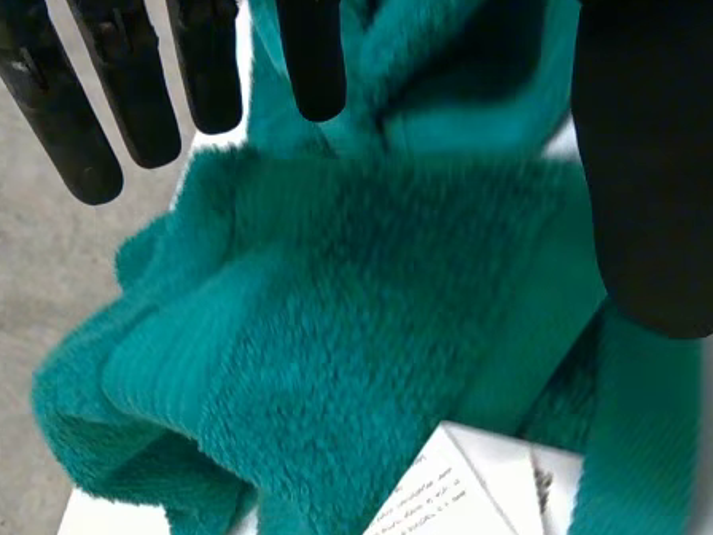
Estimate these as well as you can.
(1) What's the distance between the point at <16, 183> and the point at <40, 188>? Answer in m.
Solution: 0.023 m
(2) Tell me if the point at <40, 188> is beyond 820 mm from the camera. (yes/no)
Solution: no
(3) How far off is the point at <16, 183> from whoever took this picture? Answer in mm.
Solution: 609 mm
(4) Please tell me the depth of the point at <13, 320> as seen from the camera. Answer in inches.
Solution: 22.9 in
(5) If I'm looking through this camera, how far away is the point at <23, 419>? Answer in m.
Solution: 0.570 m
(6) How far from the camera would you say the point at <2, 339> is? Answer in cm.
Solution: 57.3 cm
